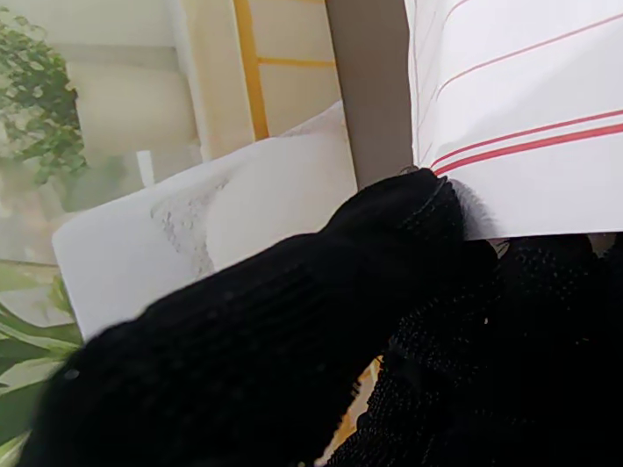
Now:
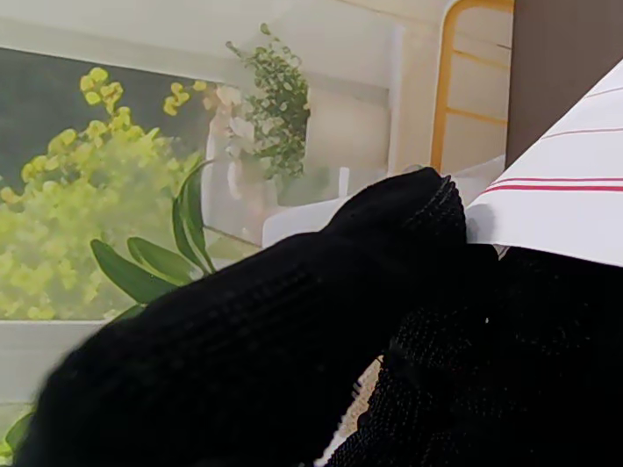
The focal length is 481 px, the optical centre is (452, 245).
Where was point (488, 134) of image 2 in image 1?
[315, 81]
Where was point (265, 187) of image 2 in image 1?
[41, 194]
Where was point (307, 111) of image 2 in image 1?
[72, 92]
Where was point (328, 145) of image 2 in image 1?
[112, 128]
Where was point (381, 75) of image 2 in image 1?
[160, 33]
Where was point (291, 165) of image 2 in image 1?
[69, 161]
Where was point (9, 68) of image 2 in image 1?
out of view
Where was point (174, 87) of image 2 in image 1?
out of view
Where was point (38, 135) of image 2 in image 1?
out of view
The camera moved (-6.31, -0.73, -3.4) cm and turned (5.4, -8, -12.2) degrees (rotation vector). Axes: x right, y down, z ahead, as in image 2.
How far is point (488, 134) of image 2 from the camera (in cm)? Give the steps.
Same point in image 1: (315, 81)
Lens distortion: small
With the camera's turn undone = (315, 81) rotated by (-5.4, 8, 12.2) degrees = (418, 116)
Shift in x = 418 - 488 = -70 px
Pixels from centre = 418 - 452 = -34 px
Depth = (focal length × move right - pixels from centre × move ahead) / shift = (481 × (-6.31) - (-34) × (-3.4)) / (-70) = (-3035.11 - 115.6) / (-70) = -3150.71 / (-70) = 45.0 cm
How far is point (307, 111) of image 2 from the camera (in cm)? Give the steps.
Same point in image 1: (72, 92)
Lens distortion: small
With the camera's turn undone = (72, 92) rotated by (-5.4, 8, 12.2) degrees = (210, 90)
Shift in x = 210 - 307 = -97 px
Pixels from centre = 210 - 452 = -242 px
Depth = (focal length × move right - pixels from centre × move ahead) / shift = (481 × (-6.31) - (-242) × (-3.4)) / (-97) = (-3035.11 - 822.8) / (-97) = -3857.91 / (-97) = 39.8 cm
